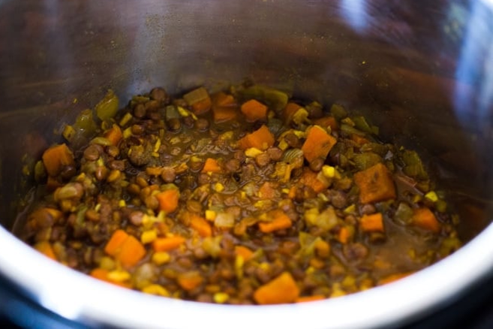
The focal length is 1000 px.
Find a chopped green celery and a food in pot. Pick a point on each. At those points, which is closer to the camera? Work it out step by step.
Chopped green celery: pixel (266, 96), depth: about 53.7 cm
Food in pot: pixel (234, 199), depth: about 47.9 cm
Compare the depths: 47.9 < 53.7
Closer to the camera: food in pot
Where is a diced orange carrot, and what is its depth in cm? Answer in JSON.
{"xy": [375, 184], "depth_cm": 48.5}
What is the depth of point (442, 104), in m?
0.481
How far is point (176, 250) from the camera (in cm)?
44.9
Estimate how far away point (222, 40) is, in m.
0.524
